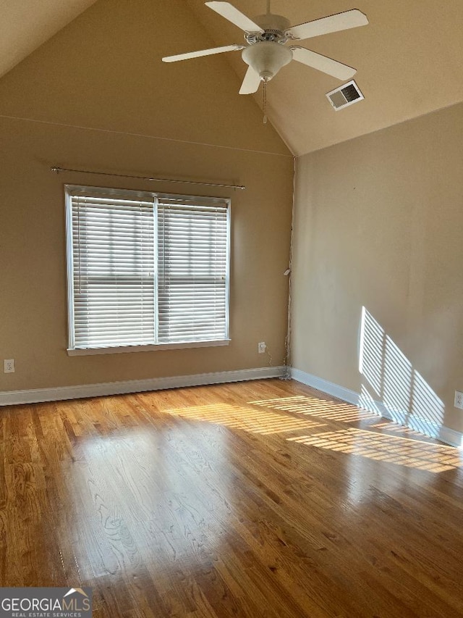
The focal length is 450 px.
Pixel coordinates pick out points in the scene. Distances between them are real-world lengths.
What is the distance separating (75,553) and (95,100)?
12.5 ft

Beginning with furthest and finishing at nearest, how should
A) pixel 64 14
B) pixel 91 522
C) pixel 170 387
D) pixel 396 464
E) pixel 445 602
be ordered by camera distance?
pixel 170 387 > pixel 64 14 > pixel 396 464 > pixel 91 522 > pixel 445 602

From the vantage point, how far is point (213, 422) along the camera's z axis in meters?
3.87

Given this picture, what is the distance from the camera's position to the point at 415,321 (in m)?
3.78

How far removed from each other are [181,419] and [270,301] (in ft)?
6.43

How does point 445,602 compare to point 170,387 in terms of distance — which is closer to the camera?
point 445,602

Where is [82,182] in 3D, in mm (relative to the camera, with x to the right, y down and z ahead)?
(-1417, -1207, 4273)

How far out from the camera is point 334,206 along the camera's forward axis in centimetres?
468

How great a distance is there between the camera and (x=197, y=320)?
494cm

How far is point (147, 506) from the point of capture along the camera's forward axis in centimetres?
252

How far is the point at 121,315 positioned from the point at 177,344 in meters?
0.68

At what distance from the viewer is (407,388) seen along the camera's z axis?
388 cm

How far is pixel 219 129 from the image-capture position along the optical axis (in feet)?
15.8

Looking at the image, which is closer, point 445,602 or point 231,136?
point 445,602

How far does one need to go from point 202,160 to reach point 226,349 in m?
2.09

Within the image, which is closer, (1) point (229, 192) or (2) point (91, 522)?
(2) point (91, 522)

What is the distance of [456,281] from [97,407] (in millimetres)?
3284

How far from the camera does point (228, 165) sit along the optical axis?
4.92 metres

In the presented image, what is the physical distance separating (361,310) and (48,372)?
10.1 ft

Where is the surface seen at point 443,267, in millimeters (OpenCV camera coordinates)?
(1662, -323, 3508)

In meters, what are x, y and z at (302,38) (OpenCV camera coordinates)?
(0.36, -1.37, 2.27)

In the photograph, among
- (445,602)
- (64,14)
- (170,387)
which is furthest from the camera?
(170,387)

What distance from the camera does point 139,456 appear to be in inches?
124
